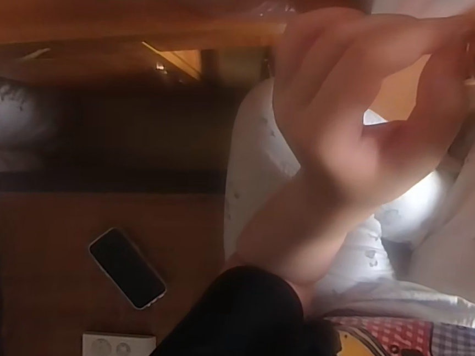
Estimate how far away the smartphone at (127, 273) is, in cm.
68.8
